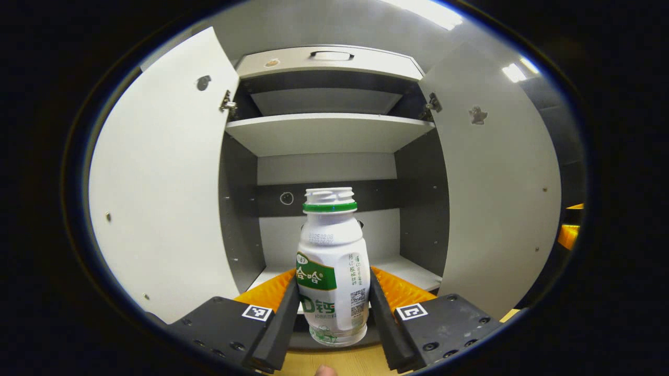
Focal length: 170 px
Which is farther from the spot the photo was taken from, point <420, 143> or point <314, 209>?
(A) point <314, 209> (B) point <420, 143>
(B)
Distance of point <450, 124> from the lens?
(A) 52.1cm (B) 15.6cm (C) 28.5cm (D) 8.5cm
(C)
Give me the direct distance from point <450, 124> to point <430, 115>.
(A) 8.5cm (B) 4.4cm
(A)
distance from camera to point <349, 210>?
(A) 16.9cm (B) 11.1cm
(B)
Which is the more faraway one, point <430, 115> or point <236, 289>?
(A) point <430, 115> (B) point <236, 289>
(A)
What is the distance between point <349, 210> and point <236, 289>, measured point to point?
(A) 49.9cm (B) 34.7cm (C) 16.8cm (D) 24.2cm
(B)
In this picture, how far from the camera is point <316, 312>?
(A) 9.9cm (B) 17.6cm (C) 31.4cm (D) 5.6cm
(A)
